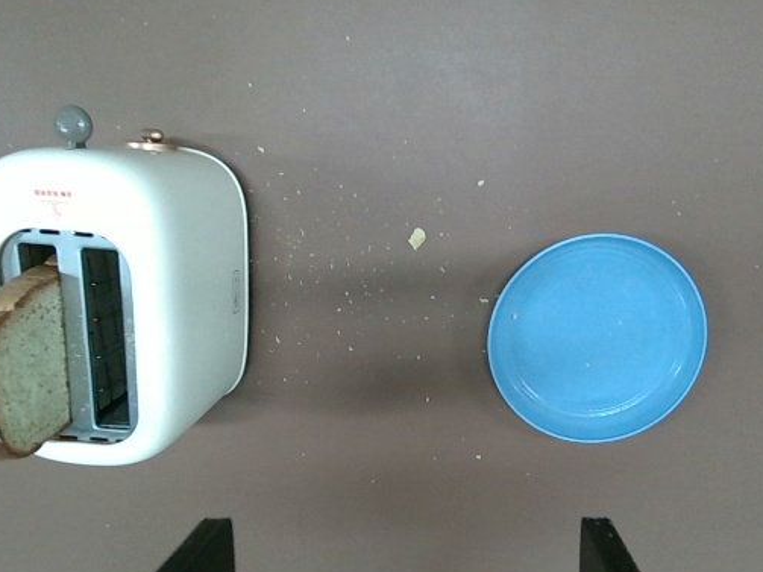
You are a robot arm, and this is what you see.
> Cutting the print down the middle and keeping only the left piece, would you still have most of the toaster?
Yes.
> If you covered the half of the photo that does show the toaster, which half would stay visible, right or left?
Right.
